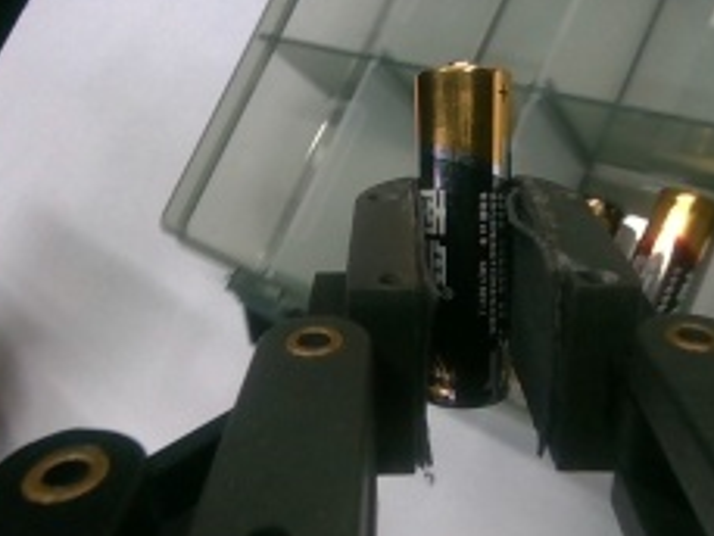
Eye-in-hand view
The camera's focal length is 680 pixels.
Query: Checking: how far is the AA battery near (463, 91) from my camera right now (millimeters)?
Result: ~82 mm
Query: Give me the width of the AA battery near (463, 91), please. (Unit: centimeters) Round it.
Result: ~1 cm
